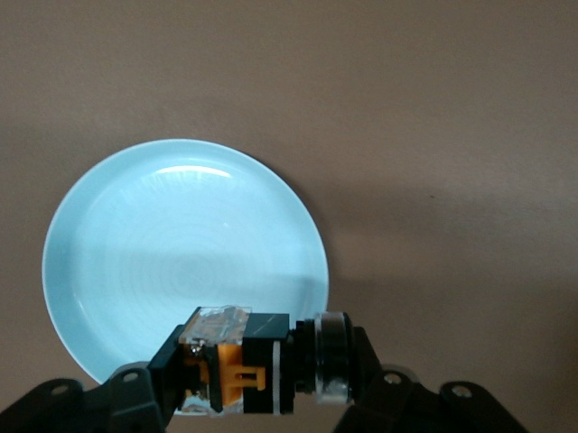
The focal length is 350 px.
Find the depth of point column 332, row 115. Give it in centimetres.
23.1 cm.
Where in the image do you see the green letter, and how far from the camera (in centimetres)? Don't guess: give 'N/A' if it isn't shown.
N/A
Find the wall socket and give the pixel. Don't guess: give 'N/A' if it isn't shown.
N/A
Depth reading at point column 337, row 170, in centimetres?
23.6 cm.
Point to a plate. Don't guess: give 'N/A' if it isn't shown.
column 181, row 244
